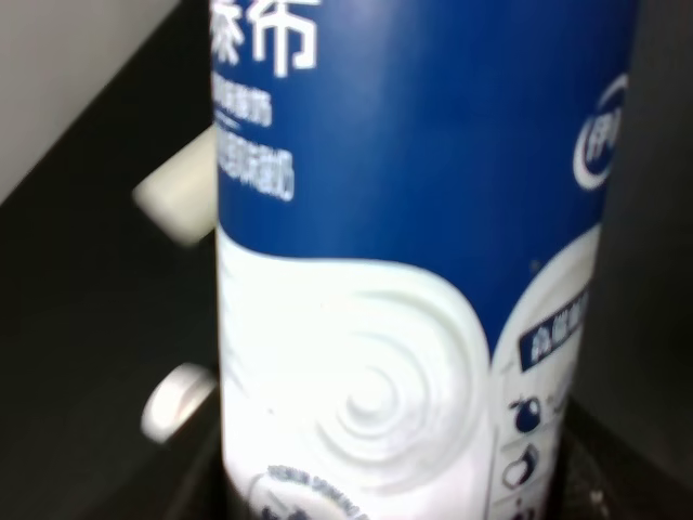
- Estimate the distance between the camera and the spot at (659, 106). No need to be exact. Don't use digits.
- Forty-one centimetres
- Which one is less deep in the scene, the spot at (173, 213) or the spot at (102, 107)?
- The spot at (173, 213)
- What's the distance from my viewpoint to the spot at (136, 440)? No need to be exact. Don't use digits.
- Forty-one centimetres
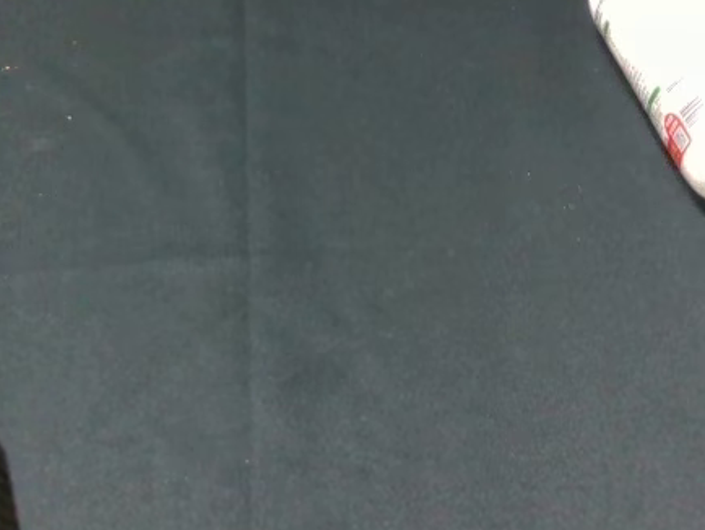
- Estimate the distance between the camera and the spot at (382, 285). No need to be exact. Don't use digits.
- Thirty-nine centimetres
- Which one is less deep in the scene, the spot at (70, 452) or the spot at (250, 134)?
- The spot at (70, 452)
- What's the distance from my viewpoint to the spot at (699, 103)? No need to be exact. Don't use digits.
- Thirty-nine centimetres
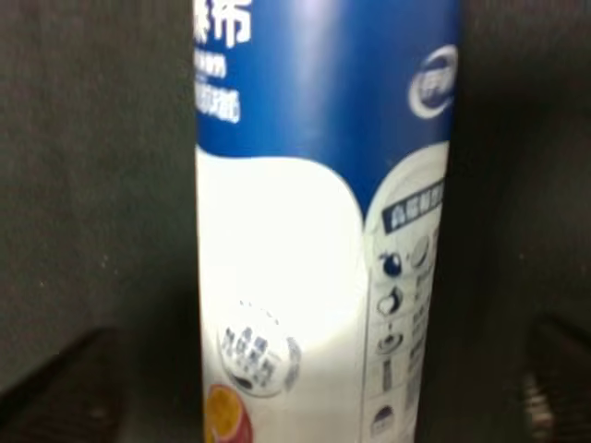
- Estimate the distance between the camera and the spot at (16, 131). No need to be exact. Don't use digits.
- Fourteen centimetres
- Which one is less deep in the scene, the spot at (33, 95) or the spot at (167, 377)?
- The spot at (33, 95)
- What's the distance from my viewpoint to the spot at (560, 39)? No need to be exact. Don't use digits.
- Fifteen centimetres
